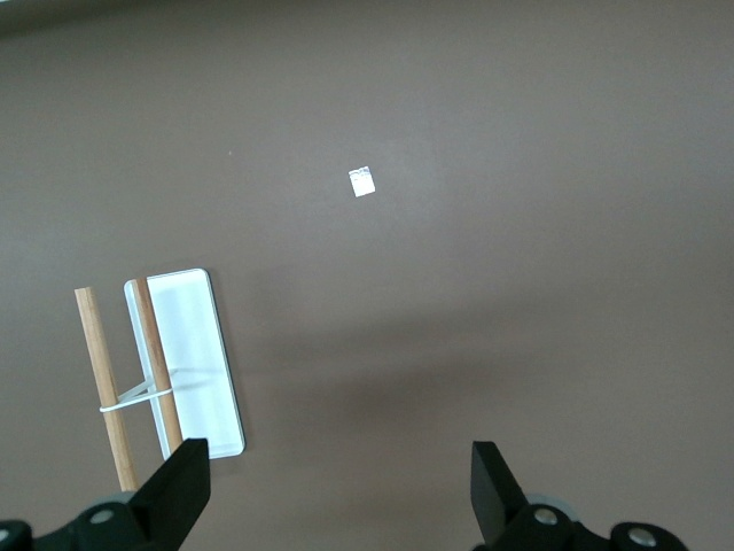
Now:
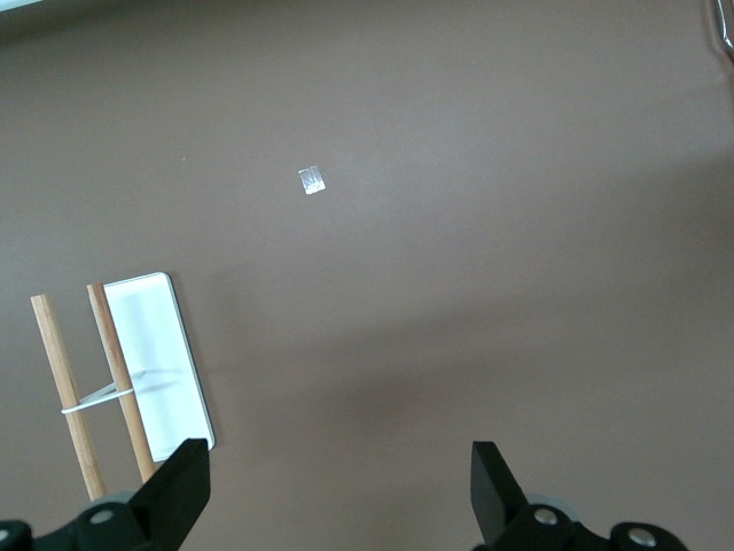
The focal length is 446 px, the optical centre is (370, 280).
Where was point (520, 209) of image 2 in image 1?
[574, 223]
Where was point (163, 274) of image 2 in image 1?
[202, 271]
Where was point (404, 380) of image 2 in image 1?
[444, 392]
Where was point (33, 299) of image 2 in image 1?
[77, 291]
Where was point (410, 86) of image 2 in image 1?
[468, 91]
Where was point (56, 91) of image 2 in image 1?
[103, 77]
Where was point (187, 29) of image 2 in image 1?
[242, 20]
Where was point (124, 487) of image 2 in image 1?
hidden
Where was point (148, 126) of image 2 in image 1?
[195, 118]
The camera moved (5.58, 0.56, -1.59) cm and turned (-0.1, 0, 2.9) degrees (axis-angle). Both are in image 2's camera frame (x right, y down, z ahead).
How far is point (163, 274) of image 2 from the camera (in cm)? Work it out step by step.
Same point in image 1: (202, 271)
Lens distortion: small
Without the rotation = (202, 271) rotated by (0.1, 0, -2.9) degrees = (202, 279)
Disparity in x = 202 - 163 = 39 px
Pixels from centre = 202 - 370 = -168 px
Depth = (focal length * move right - pixels from centre * move ahead) / disparity = (446 * 5.58 - (-168) * (-1.59)) / 39 = (2488.68 - 267.12) / 39 = 2221.56 / 39 = 57.0 cm
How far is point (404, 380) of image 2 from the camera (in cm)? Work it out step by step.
Same point in image 1: (444, 392)
Lens distortion: small
Without the rotation = (444, 392) rotated by (0.1, 0, -2.9) degrees = (450, 387)
Disparity in x = 450 - 404 = 46 px
Pixels from centre = 450 - 370 = 80 px
Depth = (focal length * move right - pixels from centre * move ahead) / disparity = (446 * 5.58 - 80 * (-1.59)) / 46 = (2488.68 - (-127.2)) / 46 = 2615.88 / 46 = 56.9 cm
